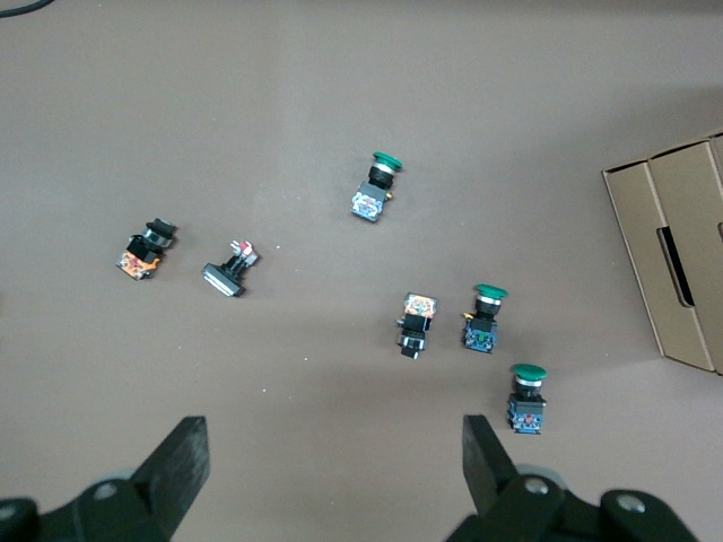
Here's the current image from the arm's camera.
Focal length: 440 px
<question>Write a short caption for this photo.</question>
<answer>Electrical switch parts scattered before a gripper</answer>
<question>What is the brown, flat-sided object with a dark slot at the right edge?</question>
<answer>A cardboard box</answer>
<question>Estimate how far from the lens the green-capped push buttons at <485, 317> is. No need to be exact. Write numbers in words.</question>
<answer>Fifty-three centimetres</answer>
<question>how far away is the spot at <167, 120> from the camera in this shot
No need to be exact. Write numbers in words.</question>
<answer>Fifty-five centimetres</answer>
<question>Please verify whether the lens is less than 30 centimetres from the spot at <546, 192>.</question>
<answer>No</answer>
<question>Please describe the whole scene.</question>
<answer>Several small push buttons and switch-like parts are scattered on a plain grey surface, some of them with green caps. A cardboard box sits at the right edge, and two dark gripper fingers reach in from the bottom.</answer>
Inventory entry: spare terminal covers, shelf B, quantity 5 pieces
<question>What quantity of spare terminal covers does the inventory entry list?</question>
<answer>5 pieces</answer>
